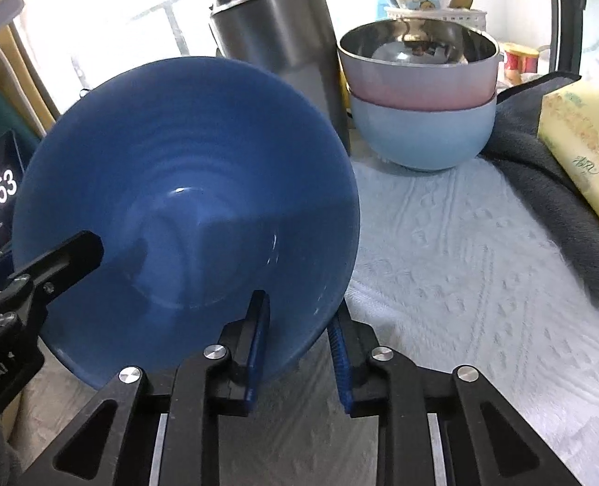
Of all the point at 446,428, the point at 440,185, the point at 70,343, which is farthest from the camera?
the point at 440,185

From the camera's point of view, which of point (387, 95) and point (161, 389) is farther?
point (387, 95)

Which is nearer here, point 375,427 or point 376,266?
point 375,427

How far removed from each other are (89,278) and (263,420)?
0.393 ft

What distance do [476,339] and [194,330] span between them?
14.9cm

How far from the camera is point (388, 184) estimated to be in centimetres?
20.8

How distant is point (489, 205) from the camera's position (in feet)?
0.555

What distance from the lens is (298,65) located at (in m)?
0.162

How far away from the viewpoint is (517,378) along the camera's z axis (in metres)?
0.098

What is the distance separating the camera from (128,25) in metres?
1.146

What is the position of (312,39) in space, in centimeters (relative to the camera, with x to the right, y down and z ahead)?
(0.8, -13.1, 15.0)

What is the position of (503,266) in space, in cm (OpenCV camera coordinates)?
(12.2, 1.6, 13.8)

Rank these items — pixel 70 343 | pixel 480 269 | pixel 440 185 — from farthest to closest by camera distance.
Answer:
pixel 440 185
pixel 480 269
pixel 70 343

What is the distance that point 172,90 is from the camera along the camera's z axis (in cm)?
12.8

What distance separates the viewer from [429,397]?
0.065 m

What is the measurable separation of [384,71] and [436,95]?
3.3cm

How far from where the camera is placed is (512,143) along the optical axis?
0.168 meters

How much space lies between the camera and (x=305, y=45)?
15.2 centimetres

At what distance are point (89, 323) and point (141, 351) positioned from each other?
1.24 inches

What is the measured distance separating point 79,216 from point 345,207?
148 mm

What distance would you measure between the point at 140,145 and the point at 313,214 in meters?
0.112

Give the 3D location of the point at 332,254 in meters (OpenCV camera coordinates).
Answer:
(0.014, 0.005, 0.116)

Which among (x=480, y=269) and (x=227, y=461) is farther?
(x=480, y=269)
